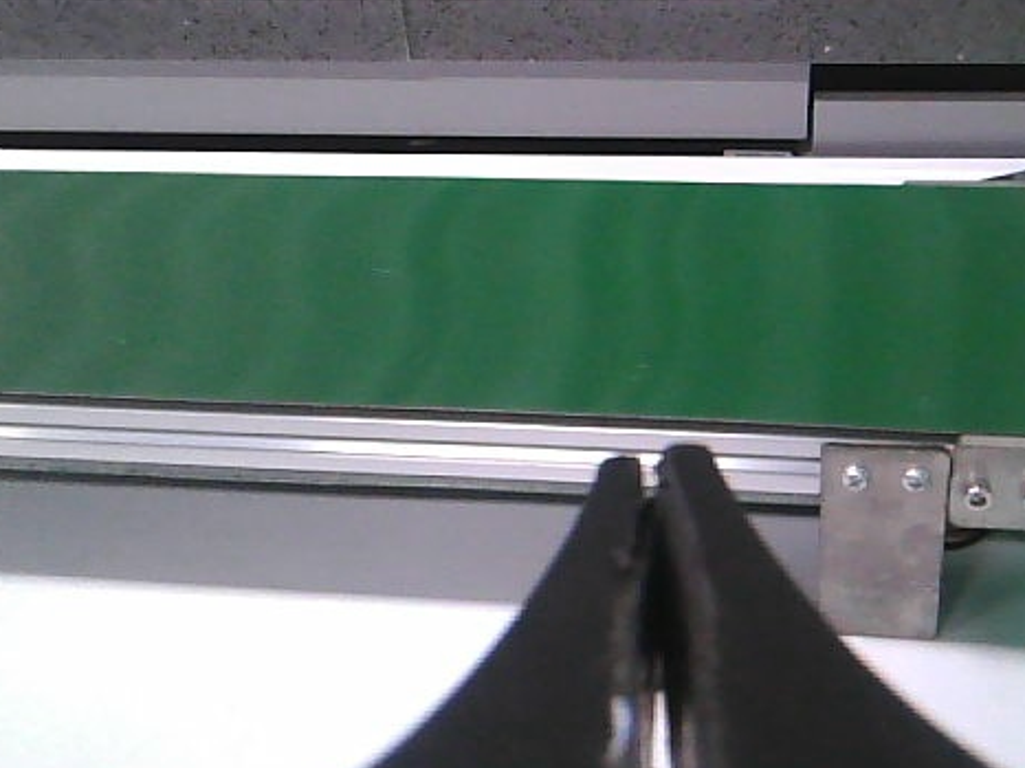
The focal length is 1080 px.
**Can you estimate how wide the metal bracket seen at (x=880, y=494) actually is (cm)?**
3.3 centimeters.

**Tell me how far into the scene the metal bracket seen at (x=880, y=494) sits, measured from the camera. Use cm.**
29.5 centimeters.

